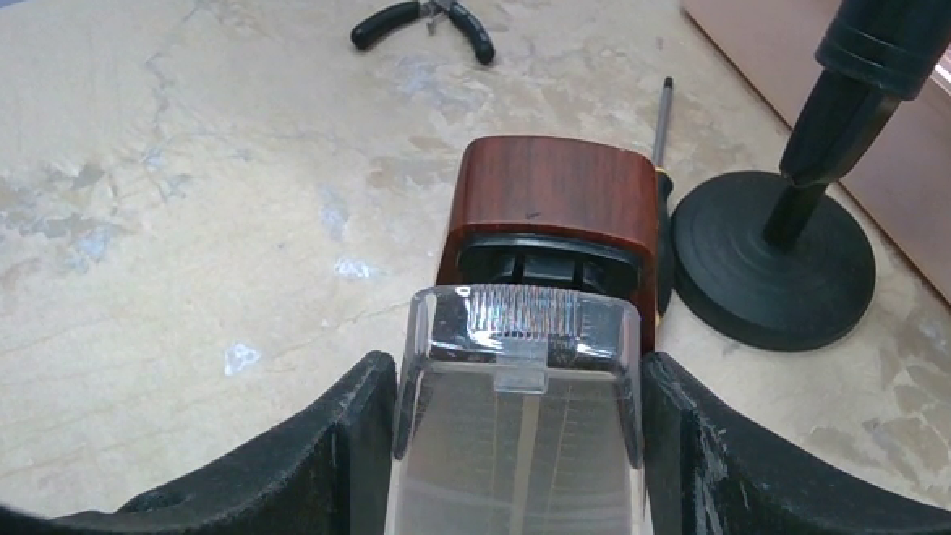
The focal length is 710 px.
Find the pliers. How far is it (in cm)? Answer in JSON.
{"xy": [402, 13], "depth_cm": 46.7}
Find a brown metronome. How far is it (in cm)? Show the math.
Location: (517, 492)
Edge pixels: (401, 394), (638, 411)
Size in the image = sqrt((638 - 401)^2 + (411 - 394)^2) = 238 px
Physical size ≈ 3.9 cm
Depth = focal length * physical size / size in the image = 710 * 3.9 / 238 = 11.6 cm
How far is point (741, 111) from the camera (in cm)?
44.2
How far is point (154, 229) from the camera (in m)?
0.366
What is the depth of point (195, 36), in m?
0.456
